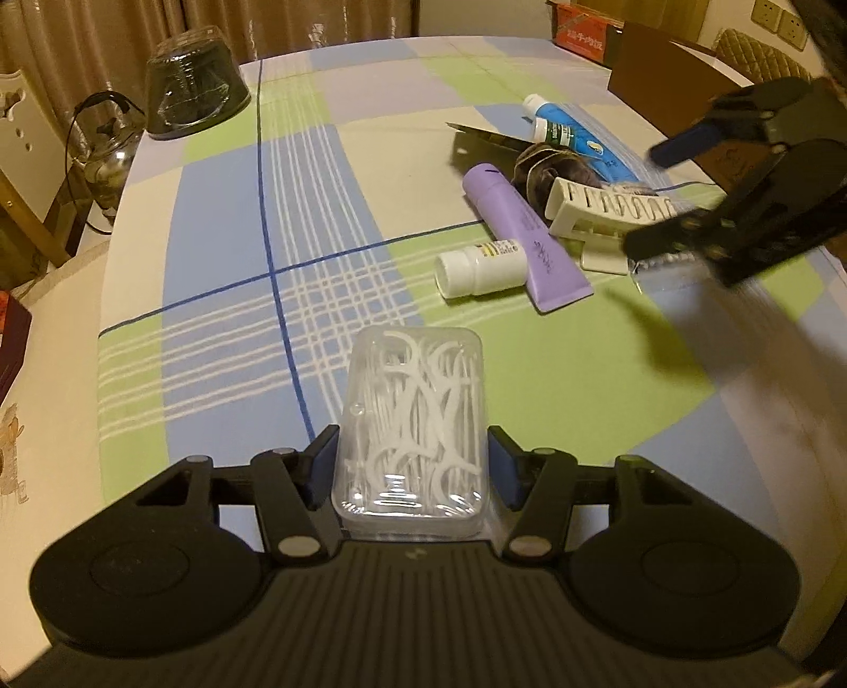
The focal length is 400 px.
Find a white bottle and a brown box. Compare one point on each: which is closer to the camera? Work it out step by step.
White bottle: pixel (495, 266), depth ≈ 19.8 cm
Brown box: pixel (657, 77), depth ≈ 32.9 cm
Comparison: 19.8 < 32.9
Closer to the camera: white bottle
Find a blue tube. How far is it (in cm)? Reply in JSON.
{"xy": [604, 161], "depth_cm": 28.5}
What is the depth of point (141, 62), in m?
0.817
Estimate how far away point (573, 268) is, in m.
0.219
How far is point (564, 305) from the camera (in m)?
0.211
